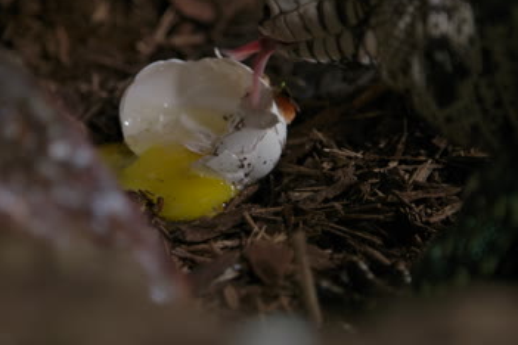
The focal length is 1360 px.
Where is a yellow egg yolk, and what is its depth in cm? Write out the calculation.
Pixel: (170, 180)
Opposite edges: (101, 149), (223, 204)
Size in the image = √((223 - 101)² + (204 - 149)²) = 134 px
True size ≈ 4.3 cm
Distance = focal length × true size / size in the image = 1360 × 4.3 / 134 = 43.6 cm
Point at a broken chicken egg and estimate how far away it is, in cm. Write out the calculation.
Pixel: (198, 134)
Opposite edges: (120, 171), (276, 103)
Size in the image = √((276 - 120)² + (171 - 103)²) = 170 px
True size ≈ 5.6 cm
Distance = focal length × true size / size in the image = 1360 × 5.6 / 170 = 44.8 cm
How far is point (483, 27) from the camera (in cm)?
34.4
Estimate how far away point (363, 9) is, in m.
0.38
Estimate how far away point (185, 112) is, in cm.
45.2
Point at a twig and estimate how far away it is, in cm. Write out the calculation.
Pixel: (307, 279)
Opposite edges: (297, 230), (318, 326)
Size in the image = √((318 - 297)² + (326 - 230)²) = 98 px
True size ≈ 2.6 cm
Distance = focal length × true size / size in the image = 1360 × 2.6 / 98 = 36.1 cm
